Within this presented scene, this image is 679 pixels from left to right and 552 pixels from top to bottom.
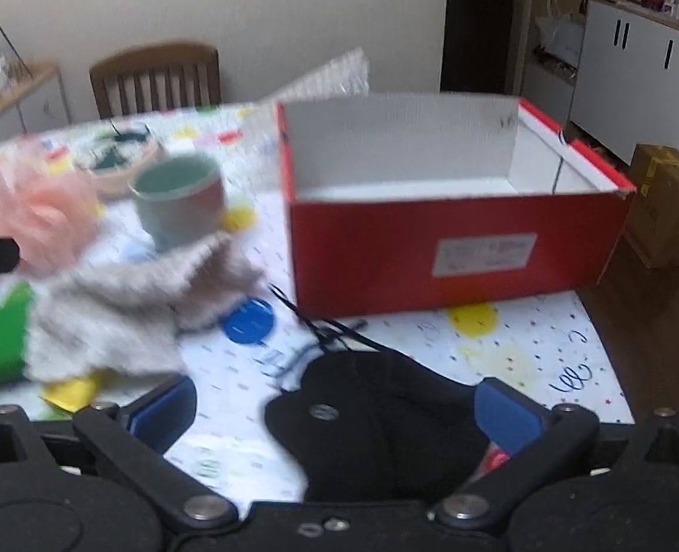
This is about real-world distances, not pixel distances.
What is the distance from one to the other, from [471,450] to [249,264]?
0.213 meters

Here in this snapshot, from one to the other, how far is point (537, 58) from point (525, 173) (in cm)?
277.0

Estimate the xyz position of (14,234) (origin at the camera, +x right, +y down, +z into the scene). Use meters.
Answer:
(-0.309, -0.040, 0.334)

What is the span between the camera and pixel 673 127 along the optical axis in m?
1.485

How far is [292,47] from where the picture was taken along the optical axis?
123.4 centimetres

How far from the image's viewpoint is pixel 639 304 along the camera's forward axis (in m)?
1.366

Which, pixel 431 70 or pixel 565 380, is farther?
pixel 431 70

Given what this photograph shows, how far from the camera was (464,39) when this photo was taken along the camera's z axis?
2.667m

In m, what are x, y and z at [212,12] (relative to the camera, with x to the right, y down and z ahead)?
(-0.383, -0.794, 1.118)

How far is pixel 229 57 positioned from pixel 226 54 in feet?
0.041

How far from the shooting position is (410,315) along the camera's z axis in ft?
1.115

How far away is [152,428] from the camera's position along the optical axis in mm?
97

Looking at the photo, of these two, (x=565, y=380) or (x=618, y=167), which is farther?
(x=618, y=167)

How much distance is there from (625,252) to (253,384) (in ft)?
6.039

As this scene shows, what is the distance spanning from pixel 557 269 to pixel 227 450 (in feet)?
0.936

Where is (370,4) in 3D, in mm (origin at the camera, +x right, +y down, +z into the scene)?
(97, -837, 1171)

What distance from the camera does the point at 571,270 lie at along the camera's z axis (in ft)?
1.108

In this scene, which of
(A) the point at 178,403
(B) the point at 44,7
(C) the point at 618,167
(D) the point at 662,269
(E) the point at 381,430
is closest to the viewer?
(A) the point at 178,403

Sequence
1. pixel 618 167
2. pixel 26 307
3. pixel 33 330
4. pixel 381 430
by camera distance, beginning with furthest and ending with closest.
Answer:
pixel 618 167, pixel 26 307, pixel 33 330, pixel 381 430

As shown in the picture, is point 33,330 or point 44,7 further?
point 44,7

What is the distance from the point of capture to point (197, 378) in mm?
293

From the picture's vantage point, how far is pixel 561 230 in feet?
0.986

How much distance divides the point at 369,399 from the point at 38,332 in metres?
0.244
